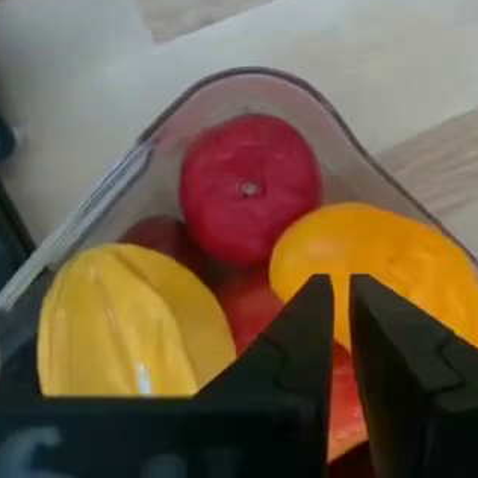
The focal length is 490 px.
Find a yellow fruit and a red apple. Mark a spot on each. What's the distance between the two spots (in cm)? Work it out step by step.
Yellow fruit: pixel (123, 329), depth ≈ 16.8 cm
Red apple: pixel (247, 186), depth ≈ 19.4 cm
Difference in the image plane ≈ 6.4 cm
Depth difference = 19.4 − 16.8 = 2.6 cm
Straight-line distance = √(difference in the image plane² + depth difference²) = √(6.4² + 2.6²) = 6.9 cm
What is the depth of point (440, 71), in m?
0.255
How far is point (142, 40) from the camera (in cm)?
23.6
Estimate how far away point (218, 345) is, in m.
0.189
